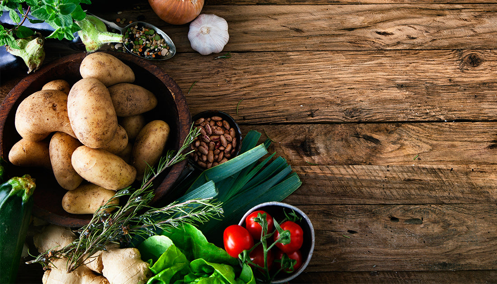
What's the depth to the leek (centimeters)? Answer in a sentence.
From the viewpoint of this photo, the leek is 60.5 centimetres away.

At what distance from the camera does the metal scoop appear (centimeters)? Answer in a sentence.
Measured from the camera, the metal scoop is 62.7 centimetres away.

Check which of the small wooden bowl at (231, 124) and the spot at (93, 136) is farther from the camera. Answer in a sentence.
Out of the small wooden bowl at (231, 124) and the spot at (93, 136), the one further from the camera is the small wooden bowl at (231, 124).

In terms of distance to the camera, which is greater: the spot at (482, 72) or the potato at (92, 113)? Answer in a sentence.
When the spot at (482, 72) and the potato at (92, 113) are compared by camera distance, the farther is the spot at (482, 72).

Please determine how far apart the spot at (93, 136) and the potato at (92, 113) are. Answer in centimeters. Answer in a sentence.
The Euclidean distance from the spot at (93, 136) to the potato at (92, 113) measures 2.7 centimetres.

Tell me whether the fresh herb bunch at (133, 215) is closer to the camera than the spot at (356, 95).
yes

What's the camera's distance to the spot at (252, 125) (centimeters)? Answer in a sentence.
The camera is separated from the spot at (252, 125) by 65.0 centimetres.

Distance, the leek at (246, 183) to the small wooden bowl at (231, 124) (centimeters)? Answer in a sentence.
The distance of the leek at (246, 183) from the small wooden bowl at (231, 124) is about 8.9 centimetres.

